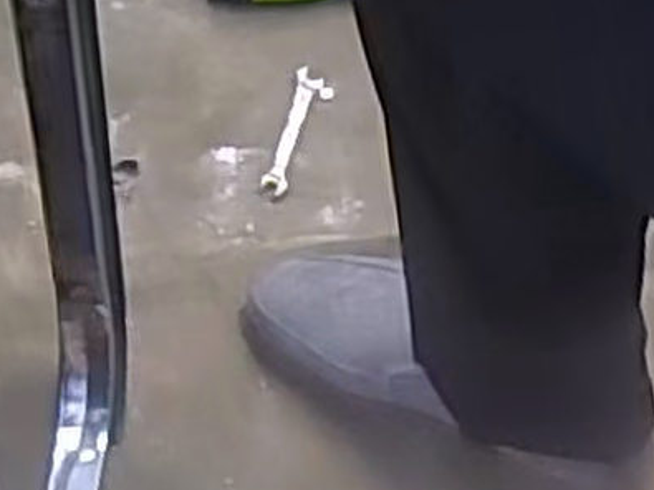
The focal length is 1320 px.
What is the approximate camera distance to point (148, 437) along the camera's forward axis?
2.553 ft

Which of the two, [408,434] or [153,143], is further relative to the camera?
[153,143]

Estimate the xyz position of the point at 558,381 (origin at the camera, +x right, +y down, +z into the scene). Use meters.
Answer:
(0.121, 0.071, 0.699)

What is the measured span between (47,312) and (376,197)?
0.236 meters

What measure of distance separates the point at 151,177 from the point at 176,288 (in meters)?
0.098

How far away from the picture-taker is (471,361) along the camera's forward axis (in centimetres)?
68.7

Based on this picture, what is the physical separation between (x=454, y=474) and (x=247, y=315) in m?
0.160

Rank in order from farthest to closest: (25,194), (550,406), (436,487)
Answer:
1. (25,194)
2. (436,487)
3. (550,406)

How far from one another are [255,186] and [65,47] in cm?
27.7

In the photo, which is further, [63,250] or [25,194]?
[25,194]

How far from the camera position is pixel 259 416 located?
2.620 ft

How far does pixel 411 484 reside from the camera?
783mm

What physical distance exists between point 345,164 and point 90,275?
0.237 metres

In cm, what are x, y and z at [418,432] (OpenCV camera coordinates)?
(5.5, 11.3, 80.2)

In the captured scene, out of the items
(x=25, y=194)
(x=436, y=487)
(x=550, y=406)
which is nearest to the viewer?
(x=550, y=406)

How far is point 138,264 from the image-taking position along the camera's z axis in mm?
860

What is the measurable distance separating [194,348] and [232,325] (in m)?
0.030

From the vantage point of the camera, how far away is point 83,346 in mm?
759

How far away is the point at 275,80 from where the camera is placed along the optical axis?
955 mm

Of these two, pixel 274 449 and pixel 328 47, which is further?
pixel 328 47

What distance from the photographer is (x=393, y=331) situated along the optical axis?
0.791 metres

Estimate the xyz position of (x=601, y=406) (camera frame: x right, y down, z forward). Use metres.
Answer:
(0.146, 0.086, 0.711)

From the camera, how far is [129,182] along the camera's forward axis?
90.6 centimetres
